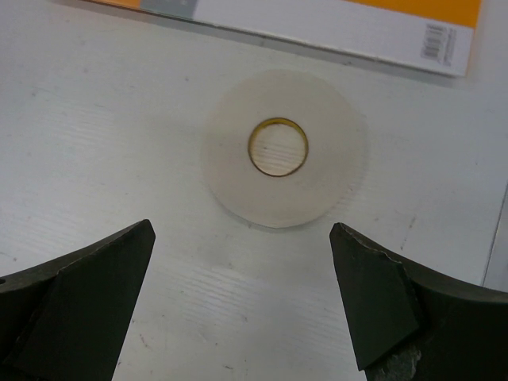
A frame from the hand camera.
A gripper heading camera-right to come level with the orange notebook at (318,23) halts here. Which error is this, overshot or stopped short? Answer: stopped short
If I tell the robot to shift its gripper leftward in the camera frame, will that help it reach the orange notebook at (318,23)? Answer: no
